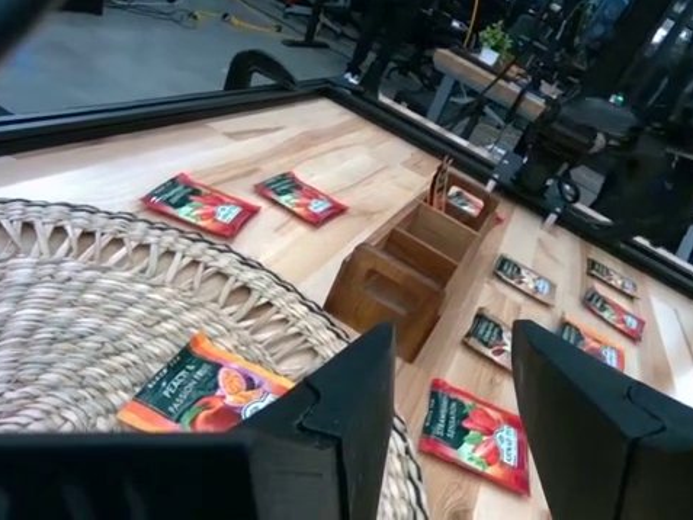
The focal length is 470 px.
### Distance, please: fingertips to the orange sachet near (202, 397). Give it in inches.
It's 7.1 inches.

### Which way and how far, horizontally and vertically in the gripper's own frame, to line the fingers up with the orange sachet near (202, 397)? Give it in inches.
It's 4.7 inches to the left and 3.6 inches down in the gripper's frame.

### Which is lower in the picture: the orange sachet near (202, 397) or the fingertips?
The orange sachet near (202, 397) is lower in the picture.

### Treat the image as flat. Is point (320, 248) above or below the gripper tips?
Point (320, 248) appears above the gripper tips in the image.

